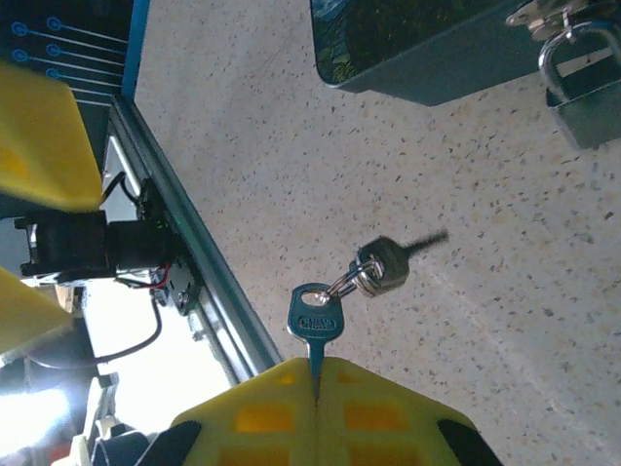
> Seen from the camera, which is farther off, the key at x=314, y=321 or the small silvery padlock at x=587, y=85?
The small silvery padlock, by depth.
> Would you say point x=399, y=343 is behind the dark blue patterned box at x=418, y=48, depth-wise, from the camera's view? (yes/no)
yes
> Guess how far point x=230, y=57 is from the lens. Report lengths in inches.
The depth is 14.0 inches.
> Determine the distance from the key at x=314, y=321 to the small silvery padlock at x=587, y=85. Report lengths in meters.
I'd say 0.126 meters.
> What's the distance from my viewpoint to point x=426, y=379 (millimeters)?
I'd say 220 millimeters.
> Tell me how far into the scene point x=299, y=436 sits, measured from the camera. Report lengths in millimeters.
59 millimeters, roughly.
